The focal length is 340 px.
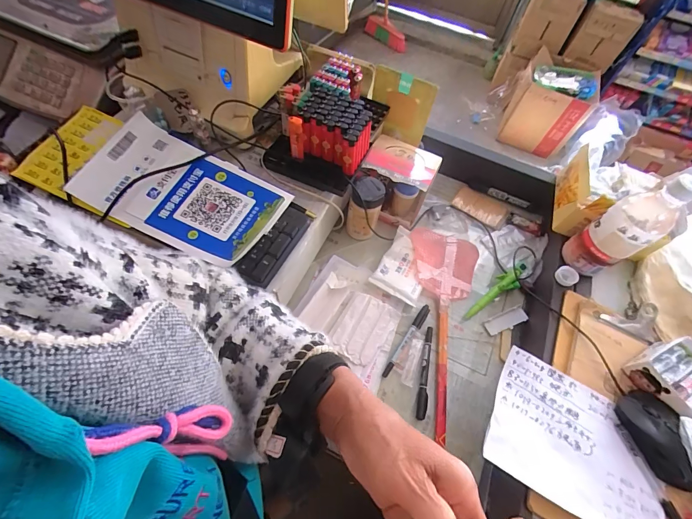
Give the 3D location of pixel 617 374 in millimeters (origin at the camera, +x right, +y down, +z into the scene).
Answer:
(368, 155, 465)

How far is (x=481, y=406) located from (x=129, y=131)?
65.4 cm

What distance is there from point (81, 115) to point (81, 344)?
20.92 inches

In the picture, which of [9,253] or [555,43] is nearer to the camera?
[9,253]

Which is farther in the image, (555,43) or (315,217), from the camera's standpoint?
(555,43)

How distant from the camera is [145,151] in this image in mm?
505

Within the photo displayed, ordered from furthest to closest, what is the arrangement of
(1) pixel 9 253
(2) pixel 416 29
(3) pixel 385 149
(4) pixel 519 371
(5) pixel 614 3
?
1. (2) pixel 416 29
2. (5) pixel 614 3
3. (3) pixel 385 149
4. (4) pixel 519 371
5. (1) pixel 9 253

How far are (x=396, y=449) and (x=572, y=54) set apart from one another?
88.26 inches

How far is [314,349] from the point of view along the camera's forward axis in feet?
0.95

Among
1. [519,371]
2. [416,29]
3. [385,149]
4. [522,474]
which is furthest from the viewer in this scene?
[416,29]

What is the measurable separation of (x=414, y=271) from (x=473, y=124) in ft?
5.70

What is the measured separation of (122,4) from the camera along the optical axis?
1.602 feet

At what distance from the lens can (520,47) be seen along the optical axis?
183.0 centimetres

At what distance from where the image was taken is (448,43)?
2.30 meters

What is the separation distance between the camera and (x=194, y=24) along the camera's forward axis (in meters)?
0.47

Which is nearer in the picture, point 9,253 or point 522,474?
point 9,253

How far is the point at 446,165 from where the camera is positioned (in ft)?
2.30

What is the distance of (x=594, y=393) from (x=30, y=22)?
1.07 meters

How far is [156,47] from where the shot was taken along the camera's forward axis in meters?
0.53

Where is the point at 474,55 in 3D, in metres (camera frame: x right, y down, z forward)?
(0.874, -1.385, 2.328)

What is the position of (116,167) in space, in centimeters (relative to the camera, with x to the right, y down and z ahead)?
(-32.7, -13.0, 48.8)

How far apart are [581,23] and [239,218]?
2.07 metres

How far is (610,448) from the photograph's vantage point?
41.3 cm
